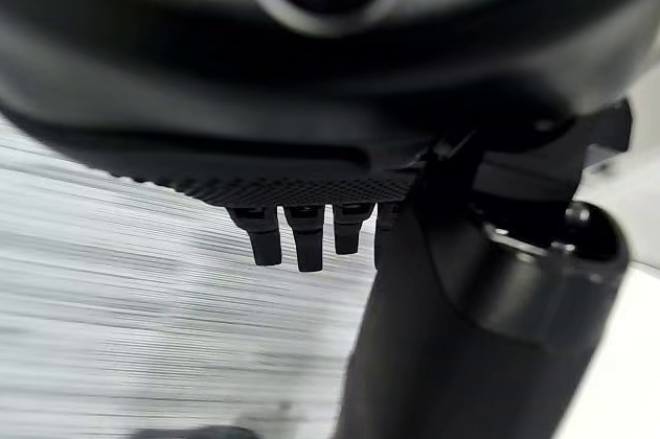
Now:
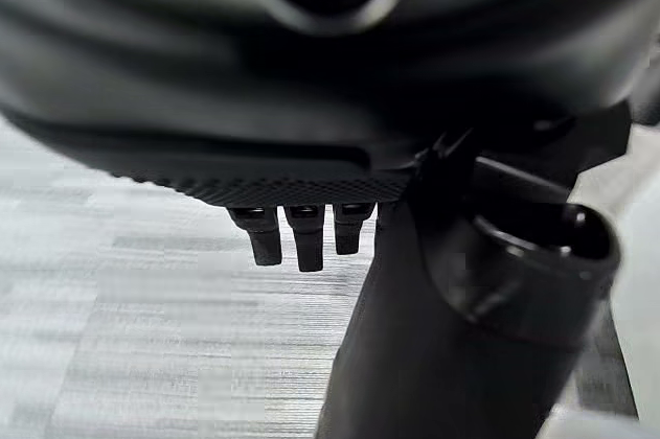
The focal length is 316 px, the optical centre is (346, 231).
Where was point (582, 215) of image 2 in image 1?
on the gripper
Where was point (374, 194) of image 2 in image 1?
on the gripper
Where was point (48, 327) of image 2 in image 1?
out of view
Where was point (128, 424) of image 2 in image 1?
out of view
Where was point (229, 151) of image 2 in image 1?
on the gripper
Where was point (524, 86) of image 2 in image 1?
on the gripper
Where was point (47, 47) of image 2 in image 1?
on the gripper
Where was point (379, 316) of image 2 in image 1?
on the gripper
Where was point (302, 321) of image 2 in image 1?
[121, 370]
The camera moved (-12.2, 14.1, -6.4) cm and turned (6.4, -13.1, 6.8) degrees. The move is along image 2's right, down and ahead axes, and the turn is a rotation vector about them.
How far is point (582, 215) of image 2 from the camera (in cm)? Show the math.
Same point in image 1: it moves with the camera, so can't triangulate
Depth by eye ~ 6.8 cm
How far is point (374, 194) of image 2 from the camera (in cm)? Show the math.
Same point in image 1: it moves with the camera, so can't triangulate
Depth by eye ~ 8.7 cm
